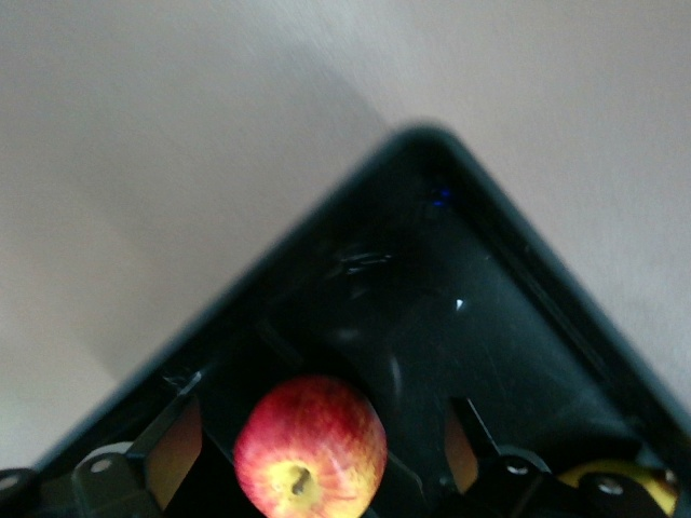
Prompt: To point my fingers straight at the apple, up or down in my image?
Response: down

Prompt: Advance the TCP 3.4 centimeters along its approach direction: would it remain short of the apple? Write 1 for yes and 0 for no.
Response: 0

